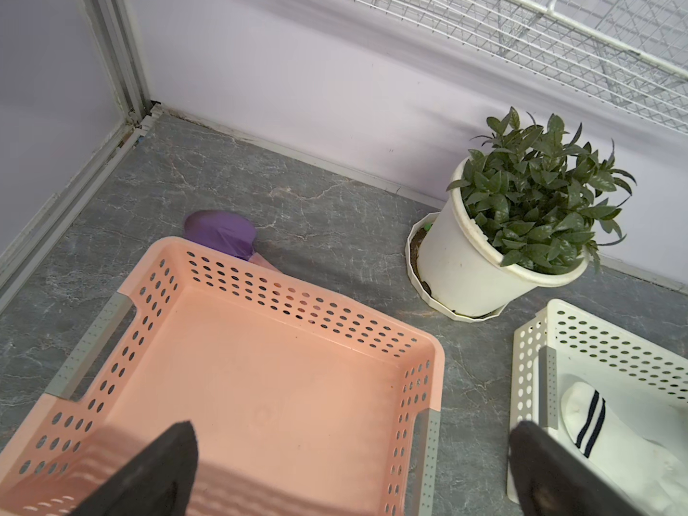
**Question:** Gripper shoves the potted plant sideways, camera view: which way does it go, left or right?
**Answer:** right

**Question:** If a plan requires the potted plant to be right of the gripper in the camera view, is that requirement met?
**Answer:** yes

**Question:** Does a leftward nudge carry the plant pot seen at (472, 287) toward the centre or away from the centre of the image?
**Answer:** toward the centre

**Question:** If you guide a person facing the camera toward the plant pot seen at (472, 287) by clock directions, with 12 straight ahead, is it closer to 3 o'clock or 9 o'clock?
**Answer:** 9 o'clock

